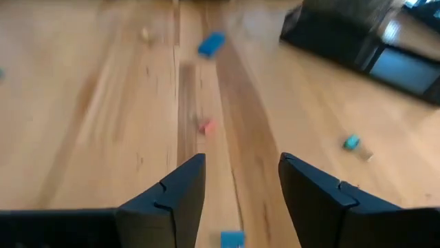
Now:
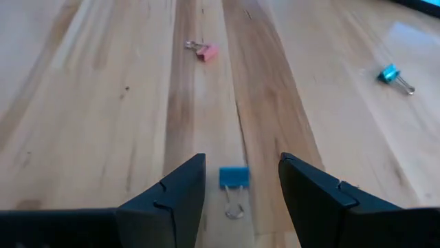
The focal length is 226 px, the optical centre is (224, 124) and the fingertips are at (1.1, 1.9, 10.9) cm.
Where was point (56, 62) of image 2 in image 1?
[80, 137]
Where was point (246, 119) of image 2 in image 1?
[240, 185]
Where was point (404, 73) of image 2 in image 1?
[365, 140]
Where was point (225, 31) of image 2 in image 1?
[220, 104]
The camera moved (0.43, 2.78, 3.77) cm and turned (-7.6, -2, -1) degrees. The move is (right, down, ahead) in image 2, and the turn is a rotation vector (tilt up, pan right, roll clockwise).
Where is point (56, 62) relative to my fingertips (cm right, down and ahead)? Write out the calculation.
In image 1: (80, 137)
Lens distortion: small
Without the rotation = (80, 137) rotated by (7.6, 2, 1) degrees = (91, 105)
Disparity in y = 105 - 62 = 43 px
Pixels from centre = 105 - 124 = -19 px
Depth = (focal length * move down - pixels from centre * move ahead) / disparity = (226 * 2.78 - (-19) * 3.77) / 43 = (628.28 - (-71.63)) / 43 = 699.91 / 43 = 16.3 cm
Right of the camera ≈ -12.4 cm
Down from the camera ≈ -4.6 cm
Offset = (right, down, depth) - fingertips = (-12.4, -4.6, 16.3) - (1.1, 1.9, 10.9) = (-13.5, -6.5, 5.4) cm
Between the fingers? no
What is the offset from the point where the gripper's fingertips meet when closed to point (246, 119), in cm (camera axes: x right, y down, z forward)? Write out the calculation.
In image 1: (240, 185)
Lens distortion: small
Without the rotation = (240, 185) rotated by (7.6, 2, 1) degrees = (247, 154)
Disparity in y = 154 - 119 = 35 px
Pixels from centre = 154 - 124 = 30 px
Depth = (focal length * move down - pixels from centre * move ahead) / disparity = (226 * 2.78 - 30 * 3.77) / 35 = (628.28 - 113.1) / 35 = 515.18 / 35 = 14.7 cm
Right of the camera = (x - centre x) * depth / focal length = (246 - 224) * 14.7 / 226 = 1.4 cm
Down from the camera = (y - centre y) * depth / focal length = (119 - 124) * 14.7 / 226 = -0.3 cm
Offset = (right, down, depth) - fingertips = (1.4, -0.3, 14.7) - (1.1, 1.9, 10.9) = (0.3, -2.2, 3.8) cm
Between the fingers? no
